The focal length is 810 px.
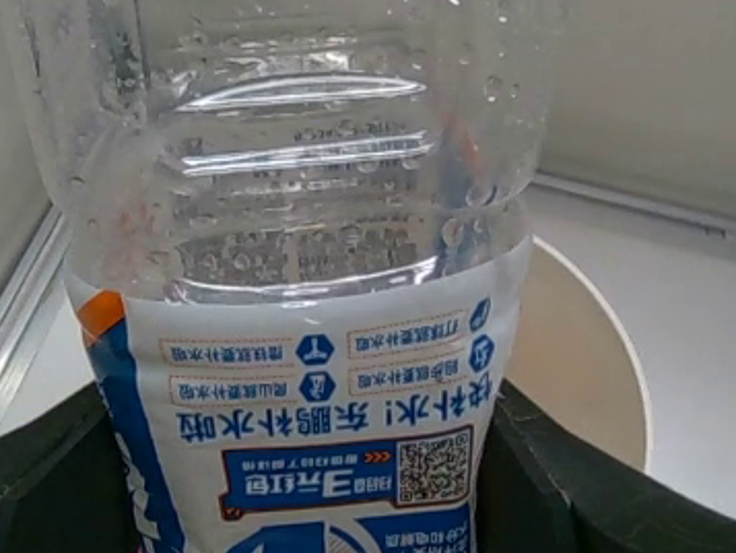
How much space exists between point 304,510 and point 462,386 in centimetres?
2.8

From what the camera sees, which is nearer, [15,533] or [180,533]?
[15,533]

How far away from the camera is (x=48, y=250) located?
2.107ft

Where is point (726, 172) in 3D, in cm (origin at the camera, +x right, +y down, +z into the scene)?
(26.9, -7.8, 61.7)

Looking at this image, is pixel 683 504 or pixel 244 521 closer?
pixel 683 504

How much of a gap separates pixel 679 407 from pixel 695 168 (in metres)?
0.18

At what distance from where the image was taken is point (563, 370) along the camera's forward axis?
359mm

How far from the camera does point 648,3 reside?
0.51 meters

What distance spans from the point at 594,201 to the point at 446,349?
1.916 ft

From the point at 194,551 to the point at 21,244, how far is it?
602 mm

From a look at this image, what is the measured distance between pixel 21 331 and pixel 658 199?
1.677 ft

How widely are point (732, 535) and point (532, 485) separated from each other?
0.072 ft

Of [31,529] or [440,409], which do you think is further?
[440,409]

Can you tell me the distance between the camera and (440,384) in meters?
0.11

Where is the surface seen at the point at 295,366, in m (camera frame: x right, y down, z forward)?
(-0.009, 0.011, 0.101)

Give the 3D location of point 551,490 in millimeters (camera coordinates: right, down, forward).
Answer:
(19, 23, 86)

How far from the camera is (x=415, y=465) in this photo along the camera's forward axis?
110 millimetres

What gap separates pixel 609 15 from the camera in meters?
0.52

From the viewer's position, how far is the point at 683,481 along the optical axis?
0.55 meters

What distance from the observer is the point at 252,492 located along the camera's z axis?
109mm

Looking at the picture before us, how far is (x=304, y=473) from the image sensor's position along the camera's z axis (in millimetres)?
108
